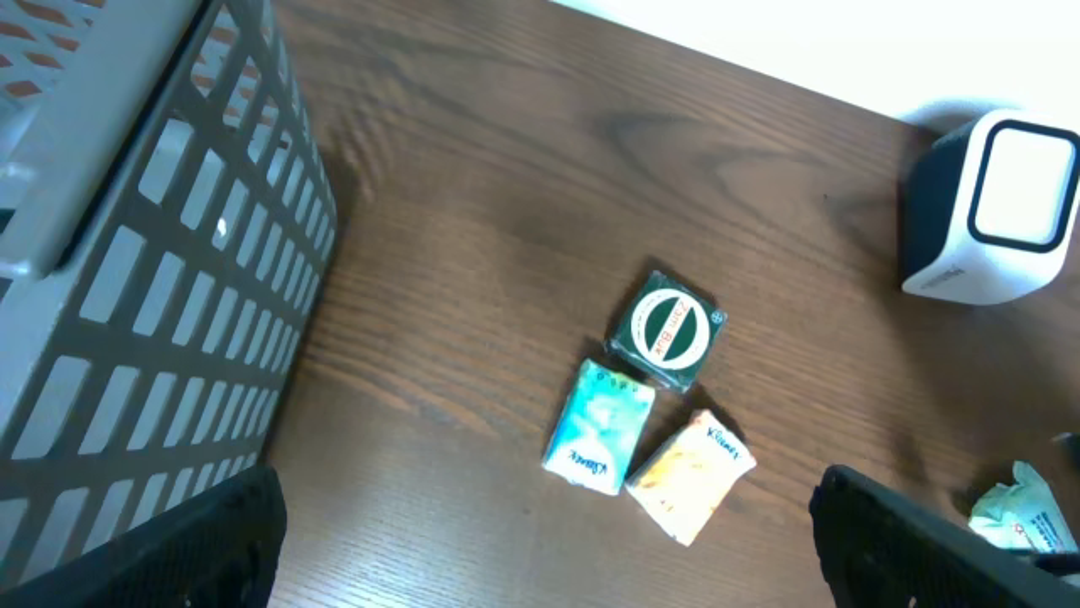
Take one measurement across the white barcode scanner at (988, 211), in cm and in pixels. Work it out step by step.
Real size ≈ 14.5 cm
Edge pixels: (980, 305), (998, 110)
Apparent size = √((998 − 980)² + (305 − 110)²) = 196 px
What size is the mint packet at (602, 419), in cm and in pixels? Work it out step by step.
Real size ≈ 7.4 cm
Edge pixels: (578, 484), (620, 375)
Apparent size = √((620 − 578)² + (484 − 375)²) = 117 px
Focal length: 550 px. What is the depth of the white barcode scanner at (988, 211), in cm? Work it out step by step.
Depth = focal length × real size ÷ apparent size = 550 × 14.5 ÷ 196 = 40.7 cm
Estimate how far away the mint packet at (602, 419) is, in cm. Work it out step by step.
Depth = focal length × real size ÷ apparent size = 550 × 7.4 ÷ 117 = 34.8 cm
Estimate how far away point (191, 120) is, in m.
0.16
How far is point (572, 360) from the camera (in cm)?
39.3
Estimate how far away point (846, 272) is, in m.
0.43
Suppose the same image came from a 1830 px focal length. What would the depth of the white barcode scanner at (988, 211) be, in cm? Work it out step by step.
Depth = focal length × real size ÷ apparent size = 1830 × 14.5 ÷ 196 = 135.4 cm
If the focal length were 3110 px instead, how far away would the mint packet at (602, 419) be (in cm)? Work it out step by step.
Depth = focal length × real size ÷ apparent size = 3110 × 7.4 ÷ 117 = 196.7 cm
